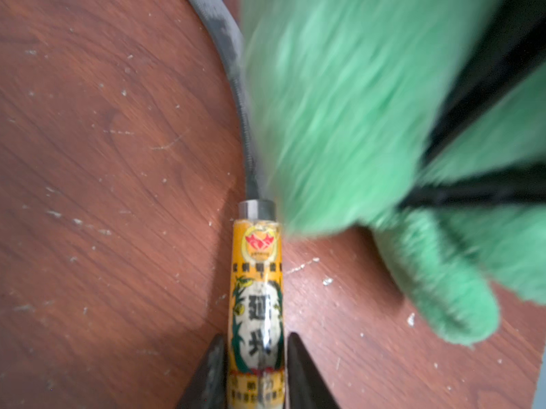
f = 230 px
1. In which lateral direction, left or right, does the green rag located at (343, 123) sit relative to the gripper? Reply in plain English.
Hmm, right.
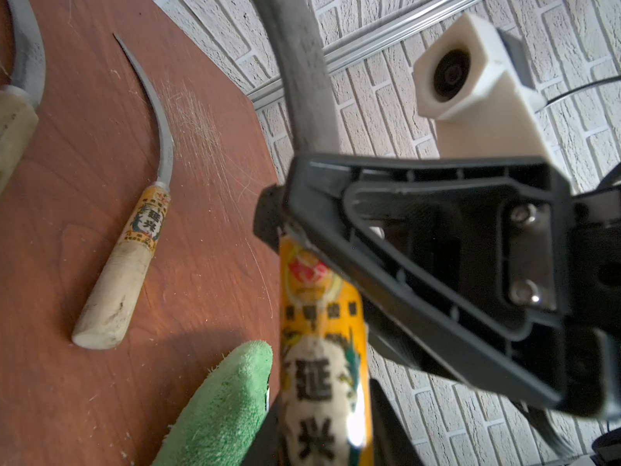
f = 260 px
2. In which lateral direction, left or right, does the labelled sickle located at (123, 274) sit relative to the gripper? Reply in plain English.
Hmm, left.
